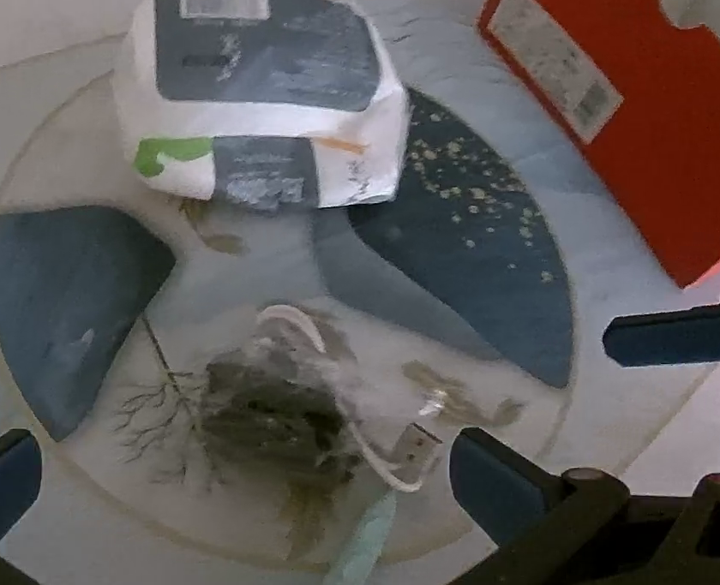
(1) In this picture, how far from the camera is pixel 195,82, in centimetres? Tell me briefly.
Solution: From the viewpoint of this photo, pixel 195,82 is 21.1 cm away.
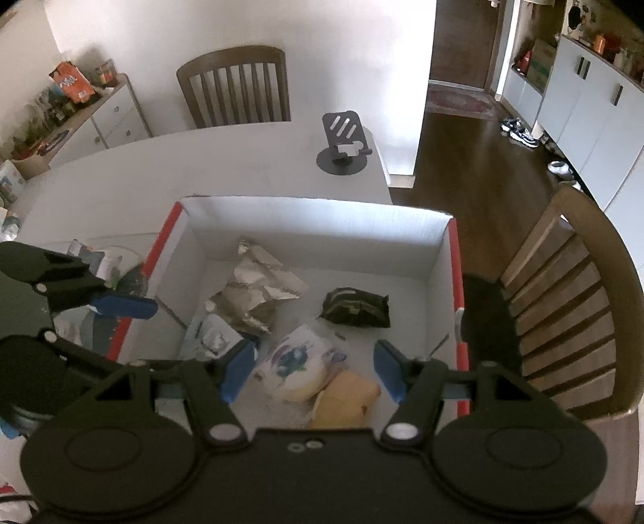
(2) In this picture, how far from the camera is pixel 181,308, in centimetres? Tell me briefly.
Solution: From the viewpoint of this photo, pixel 181,308 is 28.4 cm away.
